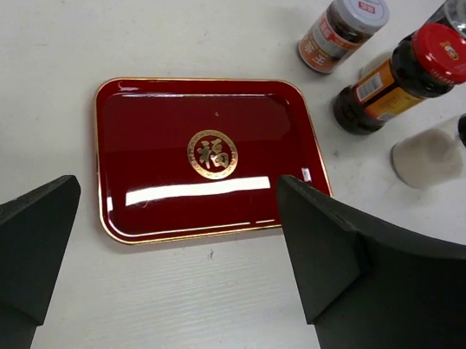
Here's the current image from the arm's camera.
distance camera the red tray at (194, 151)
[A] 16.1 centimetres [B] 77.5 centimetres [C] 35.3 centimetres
[C]
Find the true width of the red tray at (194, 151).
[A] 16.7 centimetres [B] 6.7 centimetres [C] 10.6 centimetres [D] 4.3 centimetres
[A]
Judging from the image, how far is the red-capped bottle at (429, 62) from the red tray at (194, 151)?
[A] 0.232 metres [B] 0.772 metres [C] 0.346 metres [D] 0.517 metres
[A]
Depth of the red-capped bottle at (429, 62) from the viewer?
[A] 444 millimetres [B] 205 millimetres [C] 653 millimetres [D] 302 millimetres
[D]
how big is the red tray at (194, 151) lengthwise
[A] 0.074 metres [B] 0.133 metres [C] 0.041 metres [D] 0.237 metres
[D]
